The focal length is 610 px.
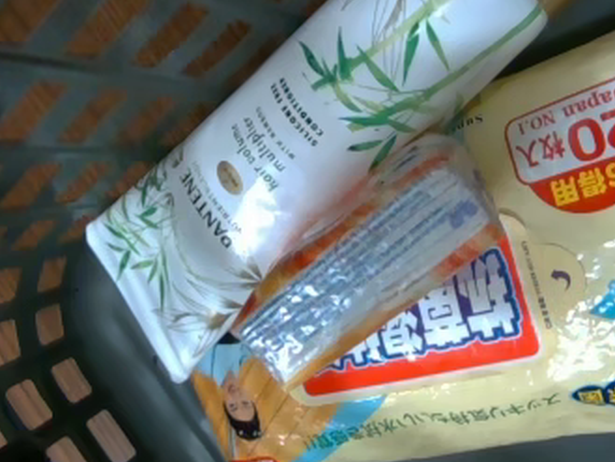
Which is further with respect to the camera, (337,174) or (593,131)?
(337,174)

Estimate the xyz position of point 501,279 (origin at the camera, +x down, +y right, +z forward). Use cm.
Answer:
(1.5, 6.0, 18.3)

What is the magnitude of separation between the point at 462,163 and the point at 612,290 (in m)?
0.07

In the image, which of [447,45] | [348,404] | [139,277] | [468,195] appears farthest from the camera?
[139,277]

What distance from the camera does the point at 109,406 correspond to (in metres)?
0.28

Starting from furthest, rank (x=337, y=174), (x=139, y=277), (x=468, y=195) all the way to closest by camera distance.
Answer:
(x=139, y=277) > (x=337, y=174) > (x=468, y=195)

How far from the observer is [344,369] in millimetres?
210

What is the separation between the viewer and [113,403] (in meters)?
0.29

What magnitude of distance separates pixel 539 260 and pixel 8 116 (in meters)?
0.15

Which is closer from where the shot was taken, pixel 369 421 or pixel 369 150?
pixel 369 150

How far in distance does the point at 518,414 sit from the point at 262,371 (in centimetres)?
9.3

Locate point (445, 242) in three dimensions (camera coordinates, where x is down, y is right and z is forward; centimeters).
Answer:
(0.3, 3.3, 14.4)

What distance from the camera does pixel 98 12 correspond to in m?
0.14

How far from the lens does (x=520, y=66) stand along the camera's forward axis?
0.20 metres

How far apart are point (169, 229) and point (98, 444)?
0.373 feet

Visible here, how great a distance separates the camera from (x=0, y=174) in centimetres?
18.6

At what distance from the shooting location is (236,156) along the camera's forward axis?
20.2cm

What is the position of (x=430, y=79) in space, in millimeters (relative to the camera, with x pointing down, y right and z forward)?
(-43, 36, 174)

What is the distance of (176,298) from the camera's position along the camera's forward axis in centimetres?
23.2

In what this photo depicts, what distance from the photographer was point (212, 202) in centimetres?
21.0

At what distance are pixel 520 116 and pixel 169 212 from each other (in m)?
0.12

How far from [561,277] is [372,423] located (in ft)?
0.28
